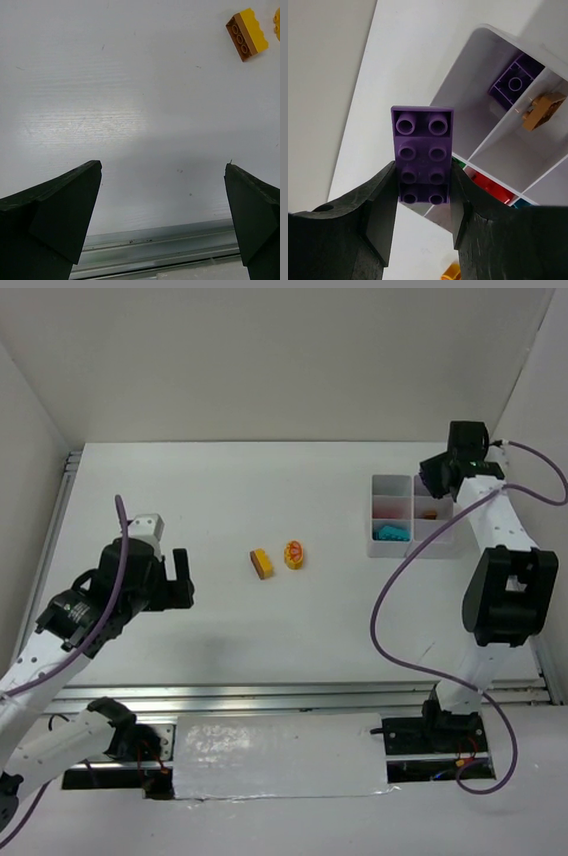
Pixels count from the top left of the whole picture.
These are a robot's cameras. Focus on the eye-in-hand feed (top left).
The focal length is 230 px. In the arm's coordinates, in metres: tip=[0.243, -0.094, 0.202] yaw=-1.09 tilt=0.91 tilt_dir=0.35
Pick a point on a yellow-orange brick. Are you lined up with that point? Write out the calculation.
Yellow-orange brick: pixel (247, 34)
Spot straight below the gripper: (146, 155)
Error right in the picture ≈ 0.141 m
Error up in the picture ≈ 0.176 m
Picture right, in the arm's axes = (cos(yaw), sin(yaw)) = (cos(-1.09), sin(-1.09)) = (0.462, -0.887)
Picture up, in the arm's axes = (-sin(yaw), cos(yaw)) = (0.887, 0.462)
Move = error right × picture right + error up × picture up = 0.141 × (0.462, -0.887) + 0.176 × (0.887, 0.462) = (0.221, -0.044) m
Goal = tip + move = (0.243, -0.094) + (0.221, -0.044) = (0.464, -0.138) m
Distance to move = √(0.221² + (-0.044)²) = 0.225 m
Lined up (within 0.02 m)? 0.225 ≥ 0.02, so no
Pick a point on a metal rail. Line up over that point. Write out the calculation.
Metal rail: pixel (159, 248)
Spot straight below the gripper: (146, 155)
Error right in the picture ≈ 0.022 m
Error up in the picture ≈ -0.144 m
Picture right, in the arm's axes = (cos(yaw), sin(yaw)) = (cos(-1.09), sin(-1.09)) = (0.462, -0.887)
Picture up, in the arm's axes = (-sin(yaw), cos(yaw)) = (0.887, 0.462)
Move = error right × picture right + error up × picture up = 0.022 × (0.462, -0.887) + (-0.144) × (0.887, 0.462) = (-0.118, -0.086) m
Goal = tip + move = (0.243, -0.094) + (-0.118, -0.086) = (0.125, -0.180) m
Distance to move = √((-0.118)² + (-0.086)²) = 0.146 m
Lined up to begin with (within 0.02 m)? 0.146 ≥ 0.02, so no
